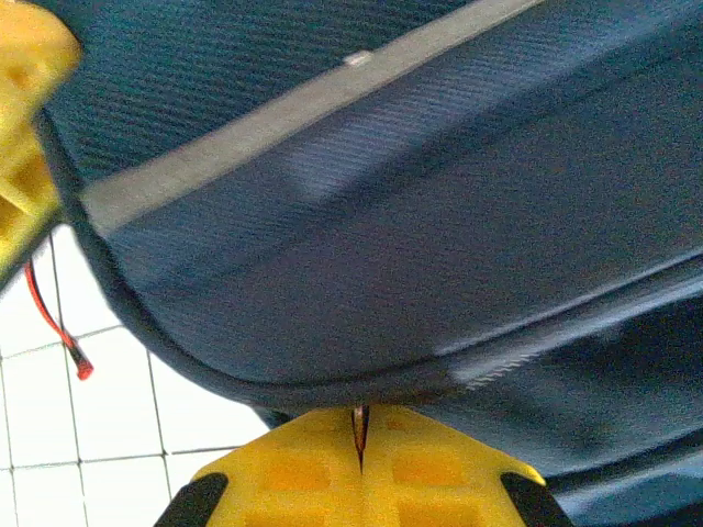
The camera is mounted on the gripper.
What's the depth to pixel (77, 139), in m?
0.089 m.
Let me check the distance from pixel (131, 385) to pixel (18, 47). [m]
0.299 m.
Which lies at a shorter distance from the camera: pixel (131, 385) or pixel (18, 47)?
Pixel (18, 47).
Report the depth value at pixel (457, 441). [m]
0.072 m.
So is pixel (51, 503) further from the camera than 0.59 m, would you say? Write 1 for yes and 0 for no.
0
Between pixel (67, 238) and pixel (53, 134), which is nearer the lens?
Pixel (53, 134).
Estimate the distance that separates pixel (77, 139) and pixel (457, 441). [m]
0.094 m.
